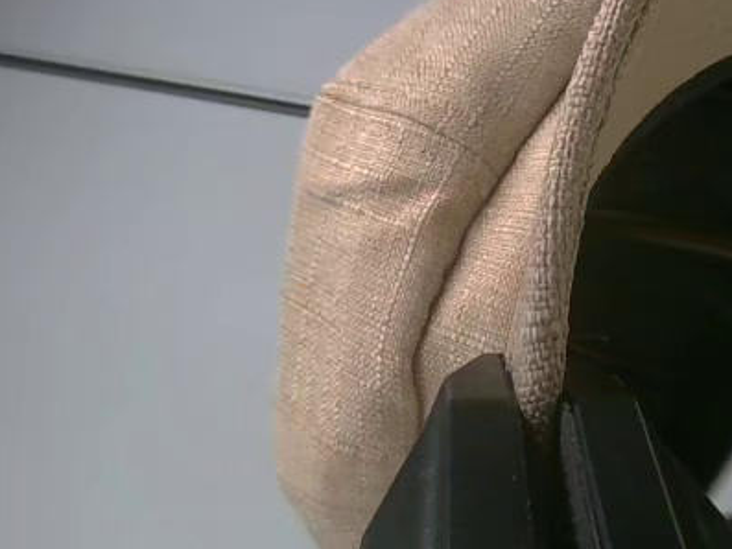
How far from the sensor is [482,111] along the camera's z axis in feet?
0.371

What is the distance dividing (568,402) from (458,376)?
13mm

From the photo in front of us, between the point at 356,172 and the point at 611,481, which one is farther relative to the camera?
the point at 356,172

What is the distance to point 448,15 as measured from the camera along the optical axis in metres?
0.126

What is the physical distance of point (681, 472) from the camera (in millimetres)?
66

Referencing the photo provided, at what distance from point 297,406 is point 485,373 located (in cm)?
5.0

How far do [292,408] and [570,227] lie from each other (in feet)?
0.199

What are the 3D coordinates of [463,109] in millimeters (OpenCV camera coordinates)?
(15, -25, 113)

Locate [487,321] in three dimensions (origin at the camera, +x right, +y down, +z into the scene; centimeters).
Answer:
(1.8, 0.7, 10.5)

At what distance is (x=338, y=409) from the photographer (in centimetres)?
11.9

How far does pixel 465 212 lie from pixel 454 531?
62 millimetres

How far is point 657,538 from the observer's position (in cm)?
6.0

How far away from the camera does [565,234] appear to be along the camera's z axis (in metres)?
0.089

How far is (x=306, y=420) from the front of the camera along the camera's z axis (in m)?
0.123

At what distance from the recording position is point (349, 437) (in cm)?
11.8

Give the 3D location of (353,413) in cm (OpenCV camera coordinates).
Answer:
(-0.2, 2.2, 11.7)

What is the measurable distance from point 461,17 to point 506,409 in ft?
0.248

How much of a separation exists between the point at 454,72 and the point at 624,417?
6.5 centimetres

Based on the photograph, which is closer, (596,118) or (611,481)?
(611,481)

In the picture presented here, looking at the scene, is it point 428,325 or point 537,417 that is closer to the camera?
point 537,417

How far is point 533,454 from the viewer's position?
0.254ft
